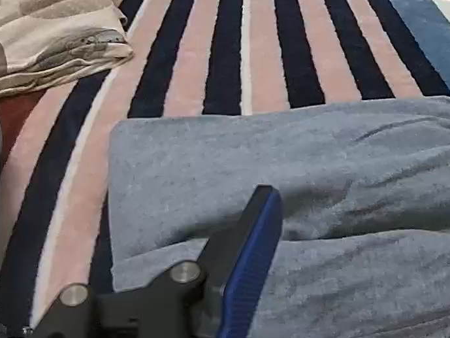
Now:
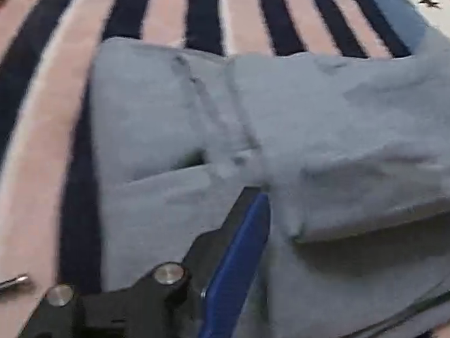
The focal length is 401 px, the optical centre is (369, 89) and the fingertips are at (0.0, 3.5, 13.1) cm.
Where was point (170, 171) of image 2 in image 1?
[177, 243]
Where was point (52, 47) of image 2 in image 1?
[85, 131]
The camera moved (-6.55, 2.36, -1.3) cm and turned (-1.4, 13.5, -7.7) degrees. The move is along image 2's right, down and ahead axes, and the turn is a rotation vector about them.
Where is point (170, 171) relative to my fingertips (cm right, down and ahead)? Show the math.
In image 1: (177, 243)
Lens distortion: too large to triangulate
Depth ~ 14.8 cm
Right of the camera ~ -8.2 cm
Down from the camera ~ 3.4 cm
From the fingertips = (right, down, depth) - fingertips = (-8.2, 3.4, 14.8) - (0.0, 3.5, 13.1) = (-8.2, -0.1, 1.7) cm
Between the fingers? no
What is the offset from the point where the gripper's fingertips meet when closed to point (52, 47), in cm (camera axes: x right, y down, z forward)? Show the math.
In image 1: (85, 131)
Lens distortion: significant, but it mostly cancels in the depth
Without the rotation = (85, 131) rotated by (1.4, -13.5, 7.7) degrees = (-92, 75)
Parallax in x = -92 - 52 = -144 px
Pixels from centre = -92 - 369 = -461 px
Depth = (focal length * move right - pixels from centre * move ahead) / parallax = (401 * (-6.55) - (-461) * (-1.3)) / (-144) = (-2626.55 - 599.3) / (-144) = -3225.85 / (-144) = 22.4 cm
Right of the camera ~ -23.1 cm
Down from the camera ~ -3.1 cm
From the fingertips = (right, down, depth) - fingertips = (-23.1, -3.1, 22.4) - (0.0, 3.5, 13.1) = (-23.1, -6.6, 9.3) cm
Between the fingers? no
